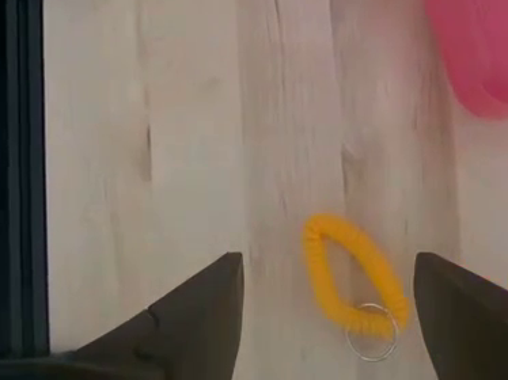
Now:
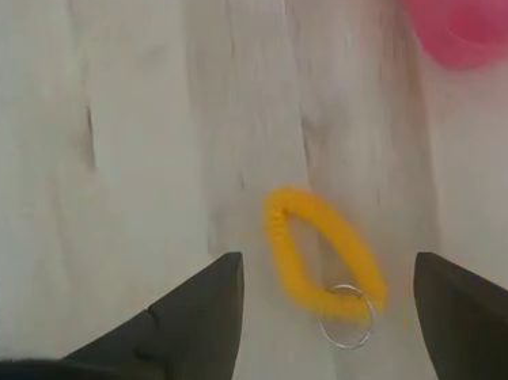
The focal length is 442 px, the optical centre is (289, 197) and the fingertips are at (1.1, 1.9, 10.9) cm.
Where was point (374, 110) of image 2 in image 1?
[408, 148]
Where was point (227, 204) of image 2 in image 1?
[268, 223]
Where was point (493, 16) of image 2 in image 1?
out of view
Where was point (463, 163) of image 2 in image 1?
[486, 201]
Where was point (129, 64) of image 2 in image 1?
[188, 91]
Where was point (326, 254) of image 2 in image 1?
[357, 275]
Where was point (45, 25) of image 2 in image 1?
[114, 51]
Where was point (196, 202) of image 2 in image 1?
[240, 220]
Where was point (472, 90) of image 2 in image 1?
[497, 136]
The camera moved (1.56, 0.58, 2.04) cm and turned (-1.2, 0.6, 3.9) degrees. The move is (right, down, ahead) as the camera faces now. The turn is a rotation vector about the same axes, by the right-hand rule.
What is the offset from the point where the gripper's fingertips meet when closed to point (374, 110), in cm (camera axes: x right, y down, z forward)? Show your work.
Match in image 1: (408, 148)
Lens distortion: small
Corrected for the turn = (408, 148) rotated by (1.2, -0.6, -3.9) degrees = (399, 131)
Parallax in x = 399 - 374 = 25 px
Pixels from centre = 399 - 289 = 110 px
Depth = (focal length × move right - pixels from centre × move ahead) / parallax = (442 × 1.56 - 110 × 2.04) / 25 = (689.52 - 224.4) / 25 = 465.12 / 25 = 18.6 cm
Right of the camera = (x - centre x) × depth / focal length = (374 - 289) × 18.6 / 442 = 3.6 cm
Down from the camera = (y - centre y) × depth / focal length = (110 - 197) × 18.6 / 442 = -3.7 cm
From the fingertips = (right, down, depth) - fingertips = (3.6, -3.7, 18.6) - (1.1, 1.9, 10.9) = (2.5, -5.6, 7.7) cm
Would the fingertips close on that exact spot? no
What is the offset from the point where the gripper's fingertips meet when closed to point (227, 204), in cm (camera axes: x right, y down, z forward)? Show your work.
Match in image 1: (268, 223)
Lens distortion: small
Corrected for the turn = (268, 223) rotated by (1.2, -0.6, -3.9) degrees = (265, 215)
Parallax in x = 265 - 227 = 38 px
Pixels from centre = 265 - 289 = -24 px
Depth = (focal length × move right - pixels from centre × move ahead) / parallax = (442 × 1.56 - (-24) × 2.04) / 38 = (689.52 - (-48.96)) / 38 = 738.48 / 38 = 19.4 cm
Right of the camera = (x - centre x) × depth / focal length = (227 - 289) × 19.4 / 442 = -2.7 cm
Down from the camera = (y - centre y) × depth / focal length = (204 - 197) × 19.4 / 442 = 0.3 cm
From the fingertips = (right, down, depth) - fingertips = (-2.7, 0.3, 19.4) - (1.1, 1.9, 10.9) = (-3.8, -1.6, 8.5) cm
Would the fingertips close on that exact spot? no
